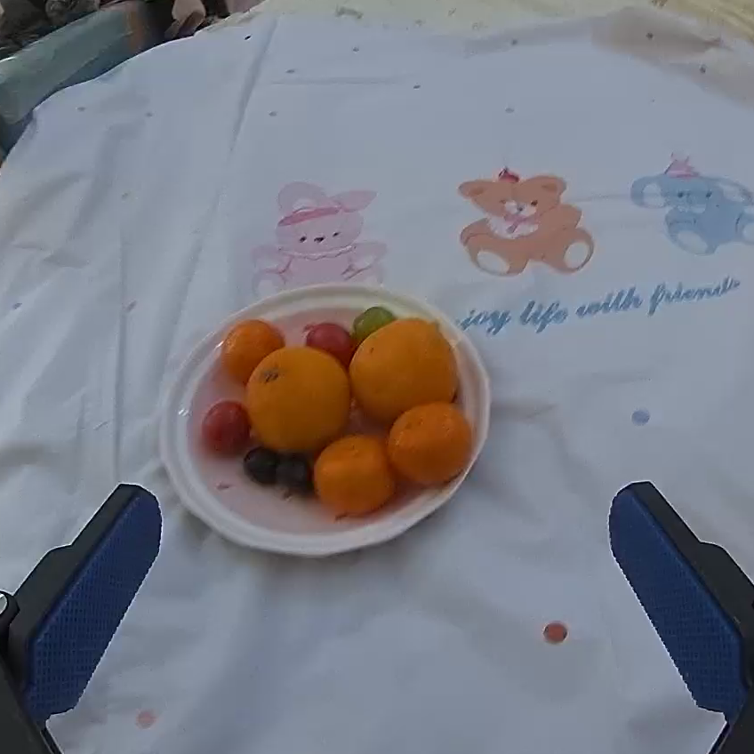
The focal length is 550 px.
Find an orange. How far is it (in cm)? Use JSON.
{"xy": [404, 364], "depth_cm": 29.7}
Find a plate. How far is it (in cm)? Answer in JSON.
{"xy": [260, 517], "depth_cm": 28.5}
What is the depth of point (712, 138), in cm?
48.0
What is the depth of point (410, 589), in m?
0.25
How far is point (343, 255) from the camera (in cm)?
43.3
